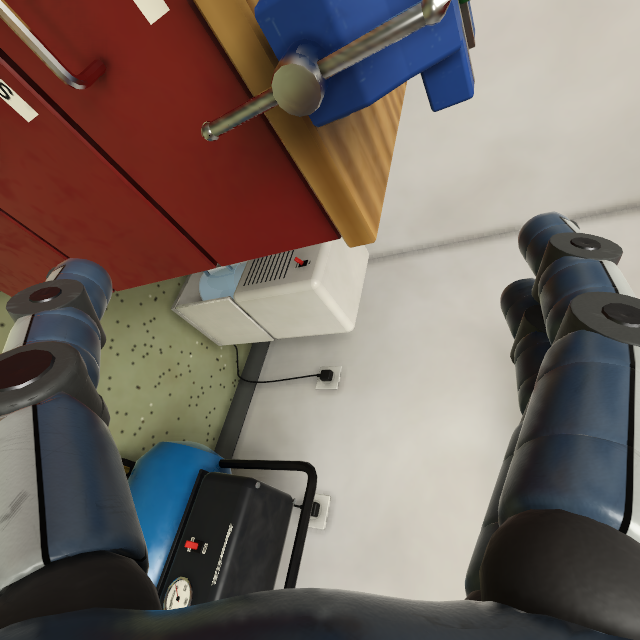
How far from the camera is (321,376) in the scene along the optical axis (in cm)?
125.9

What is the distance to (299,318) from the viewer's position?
1.115 m

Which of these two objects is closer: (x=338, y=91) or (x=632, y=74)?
(x=338, y=91)

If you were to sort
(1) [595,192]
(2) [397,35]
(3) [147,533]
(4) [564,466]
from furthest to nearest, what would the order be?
(1) [595,192] → (3) [147,533] → (2) [397,35] → (4) [564,466]

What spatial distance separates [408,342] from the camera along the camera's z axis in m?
1.208

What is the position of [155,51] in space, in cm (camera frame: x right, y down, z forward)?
(-13.1, -21.4, 30.5)

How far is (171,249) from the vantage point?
1.722 feet

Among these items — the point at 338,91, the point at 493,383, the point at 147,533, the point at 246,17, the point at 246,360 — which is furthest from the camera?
the point at 246,360

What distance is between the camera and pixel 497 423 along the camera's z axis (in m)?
0.947

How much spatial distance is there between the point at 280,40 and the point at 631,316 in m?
0.233

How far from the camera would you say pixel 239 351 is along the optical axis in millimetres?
1498

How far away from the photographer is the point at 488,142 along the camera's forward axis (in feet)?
3.380

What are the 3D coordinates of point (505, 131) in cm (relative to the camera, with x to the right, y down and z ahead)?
(48.3, -49.1, 99.7)

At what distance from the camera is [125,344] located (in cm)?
110.4

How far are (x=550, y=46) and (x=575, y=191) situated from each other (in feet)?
1.367

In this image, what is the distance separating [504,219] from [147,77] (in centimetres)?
116.8

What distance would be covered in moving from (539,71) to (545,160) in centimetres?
24.1

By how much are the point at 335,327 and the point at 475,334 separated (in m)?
0.407

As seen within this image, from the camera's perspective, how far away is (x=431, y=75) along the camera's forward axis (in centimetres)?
24.4

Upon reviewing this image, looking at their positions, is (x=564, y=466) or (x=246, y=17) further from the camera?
(x=246, y=17)

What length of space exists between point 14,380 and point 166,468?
3.088ft

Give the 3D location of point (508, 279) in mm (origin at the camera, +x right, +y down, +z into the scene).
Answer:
(571, -123, 1160)

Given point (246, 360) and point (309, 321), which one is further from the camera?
point (246, 360)
